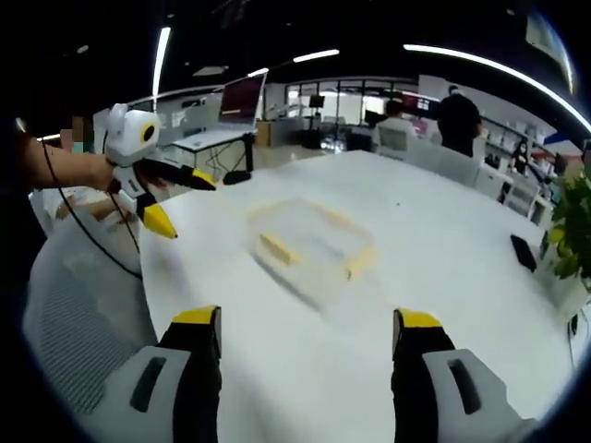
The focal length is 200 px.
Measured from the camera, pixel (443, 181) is 74 cm away.
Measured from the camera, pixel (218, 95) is 446 cm away.
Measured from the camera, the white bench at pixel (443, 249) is 33 cm away.
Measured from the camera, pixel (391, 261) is 30 cm away.
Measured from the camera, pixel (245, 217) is 42 cm away.
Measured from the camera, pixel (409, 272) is 28 cm away.
